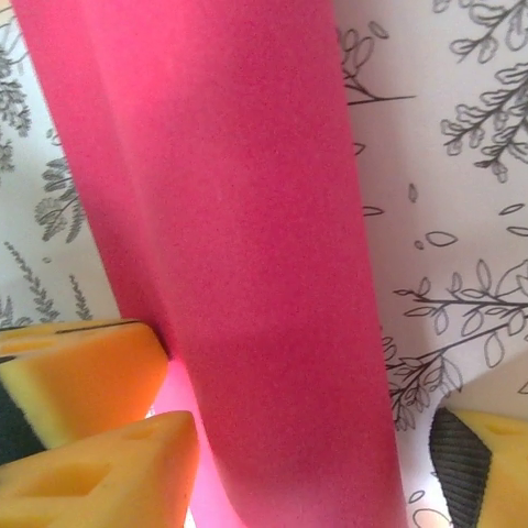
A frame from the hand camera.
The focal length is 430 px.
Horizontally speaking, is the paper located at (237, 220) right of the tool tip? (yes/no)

No

